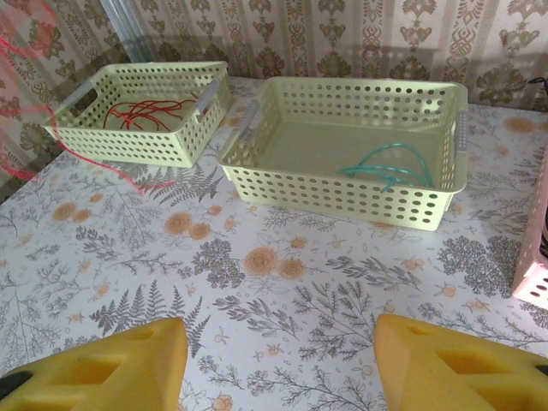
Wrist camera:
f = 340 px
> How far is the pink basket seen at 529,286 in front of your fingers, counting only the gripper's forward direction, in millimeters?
~182 mm
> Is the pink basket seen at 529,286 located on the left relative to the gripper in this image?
no
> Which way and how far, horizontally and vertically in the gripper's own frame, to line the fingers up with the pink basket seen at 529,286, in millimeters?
right by 242 mm, then down by 132 mm
